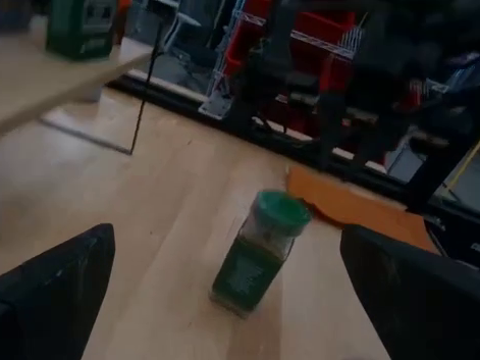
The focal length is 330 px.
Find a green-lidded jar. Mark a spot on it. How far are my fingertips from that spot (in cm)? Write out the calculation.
Where the fingertips would meet: pixel (230, 241), depth ~ 11.0 cm
Green-lidded jar: pixel (277, 219), depth ~ 24.1 cm
Forward = object depth - fingertip depth = 24.1 - 11.0 = 13.1 cm
Right of the fingertips ~ 4.7 cm
Down from the fingertips ~ 0.7 cm
Straight-line distance = sqrt(forward**2 + right**2 + down**2) = sqrt(13.1**2 + 4.7**2 + 0.7**2) = 13.9 cm
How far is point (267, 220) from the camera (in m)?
0.244
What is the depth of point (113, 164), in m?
0.441
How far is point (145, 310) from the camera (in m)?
0.274
